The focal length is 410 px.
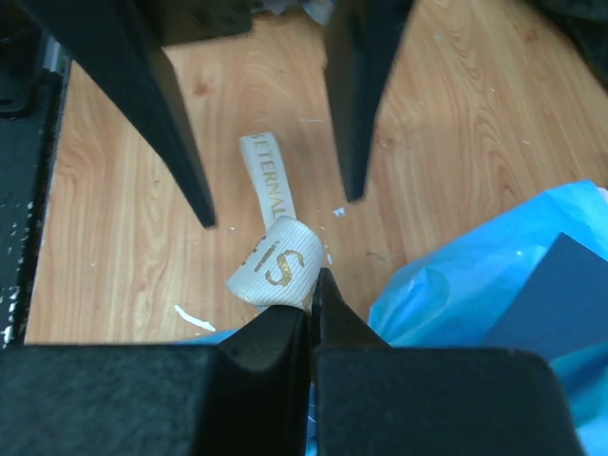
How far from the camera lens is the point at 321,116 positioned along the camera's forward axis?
370mm

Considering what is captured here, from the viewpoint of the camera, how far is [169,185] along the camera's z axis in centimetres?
33.7

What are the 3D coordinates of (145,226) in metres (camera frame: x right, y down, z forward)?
(-0.120, -0.001, 0.321)

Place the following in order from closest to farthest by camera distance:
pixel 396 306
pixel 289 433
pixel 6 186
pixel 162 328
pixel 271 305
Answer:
pixel 289 433 < pixel 271 305 < pixel 396 306 < pixel 162 328 < pixel 6 186

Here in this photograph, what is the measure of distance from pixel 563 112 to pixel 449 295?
280 mm

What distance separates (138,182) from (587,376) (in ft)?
1.119

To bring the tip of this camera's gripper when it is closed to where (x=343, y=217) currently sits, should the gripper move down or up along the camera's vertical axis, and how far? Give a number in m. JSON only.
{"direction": "up", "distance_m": 0.027}

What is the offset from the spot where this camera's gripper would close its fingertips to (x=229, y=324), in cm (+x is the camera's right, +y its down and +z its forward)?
(-5.7, 4.9, 14.3)

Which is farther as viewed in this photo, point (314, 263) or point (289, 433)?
point (314, 263)

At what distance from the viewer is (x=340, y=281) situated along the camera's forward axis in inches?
12.06

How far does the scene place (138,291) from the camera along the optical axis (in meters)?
0.300

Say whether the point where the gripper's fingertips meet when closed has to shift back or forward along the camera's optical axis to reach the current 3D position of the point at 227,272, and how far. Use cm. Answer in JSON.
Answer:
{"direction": "forward", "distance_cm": 15.9}

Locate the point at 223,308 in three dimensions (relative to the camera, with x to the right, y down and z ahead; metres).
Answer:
(-0.057, 0.057, 0.297)

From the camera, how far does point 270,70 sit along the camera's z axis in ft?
1.282

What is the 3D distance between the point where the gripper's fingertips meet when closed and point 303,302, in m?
0.044

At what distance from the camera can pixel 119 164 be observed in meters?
0.343

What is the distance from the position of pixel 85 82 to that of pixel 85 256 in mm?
170

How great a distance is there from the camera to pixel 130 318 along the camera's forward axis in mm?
292

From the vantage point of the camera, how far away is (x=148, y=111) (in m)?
0.134

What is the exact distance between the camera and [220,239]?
31.8 cm

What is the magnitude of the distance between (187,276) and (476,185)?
0.816ft

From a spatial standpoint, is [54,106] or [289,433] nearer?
[289,433]

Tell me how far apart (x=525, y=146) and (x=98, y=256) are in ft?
1.225

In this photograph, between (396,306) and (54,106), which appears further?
(54,106)

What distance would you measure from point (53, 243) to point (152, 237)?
7.1 cm

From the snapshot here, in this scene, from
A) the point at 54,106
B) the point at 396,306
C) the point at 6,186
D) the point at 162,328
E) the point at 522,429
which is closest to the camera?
the point at 522,429

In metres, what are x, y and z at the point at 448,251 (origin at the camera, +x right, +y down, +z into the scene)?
(0.089, 0.014, 0.245)
